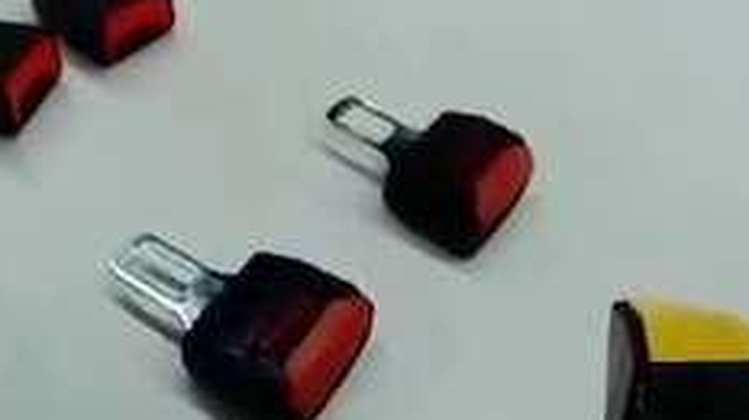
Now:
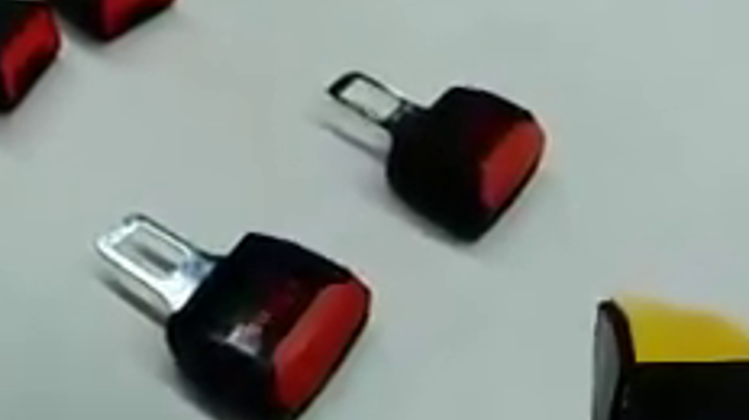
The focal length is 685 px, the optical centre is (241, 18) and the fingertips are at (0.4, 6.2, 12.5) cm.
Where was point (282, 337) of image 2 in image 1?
[294, 350]
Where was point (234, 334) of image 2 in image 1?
[248, 347]
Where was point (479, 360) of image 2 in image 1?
[477, 370]
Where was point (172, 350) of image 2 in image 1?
[186, 364]
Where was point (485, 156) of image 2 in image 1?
[479, 177]
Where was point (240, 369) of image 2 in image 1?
[255, 380]
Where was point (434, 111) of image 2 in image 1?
[428, 135]
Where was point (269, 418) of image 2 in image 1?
out of view
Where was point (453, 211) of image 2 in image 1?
[448, 230]
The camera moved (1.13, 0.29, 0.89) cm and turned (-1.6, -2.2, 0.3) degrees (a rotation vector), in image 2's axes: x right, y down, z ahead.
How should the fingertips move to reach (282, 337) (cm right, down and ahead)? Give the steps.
In image 1: (294, 350)
Lens distortion: large, but it mostly cancels out here
With the camera's turn undone = (294, 350) rotated by (1.6, 2.2, -0.3) degrees = (321, 328)
Parallax in x = 321 - 282 = 39 px
Pixels from centre = 321 - 241 = 80 px
Depth = (focal length * move right - pixels from centre * move ahead) / parallax = (685 * 1.13 - 80 * 0.89) / 39 = (774.05 - 71.2) / 39 = 702.85 / 39 = 18.0 cm
Right of the camera ≈ 1.2 cm
Down from the camera ≈ 9.1 cm
Offset = (right, down, depth) - fingertips = (1.2, 9.1, 18.0) - (0.4, 6.2, 12.5) = (0.8, 2.9, 5.5) cm
Between the fingers? no
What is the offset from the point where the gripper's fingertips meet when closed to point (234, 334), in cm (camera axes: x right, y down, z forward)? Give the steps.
In image 1: (248, 347)
Lens distortion: large, but it mostly cancels out here
With the camera's turn undone = (248, 347) rotated by (1.6, 2.2, -0.3) degrees = (276, 324)
Parallax in x = 276 - 234 = 42 px
Pixels from centre = 276 - 241 = 35 px
Depth = (focal length * move right - pixels from centre * move ahead) / parallax = (685 * 1.13 - 35 * 0.89) / 42 = (774.05 - 31.15) / 42 = 742.9 / 42 = 17.7 cm
Right of the camera ≈ -0.2 cm
Down from the camera ≈ 8.8 cm
Offset = (right, down, depth) - fingertips = (-0.2, 8.8, 17.7) - (0.4, 6.2, 12.5) = (-0.6, 2.6, 5.2) cm
Between the fingers? no
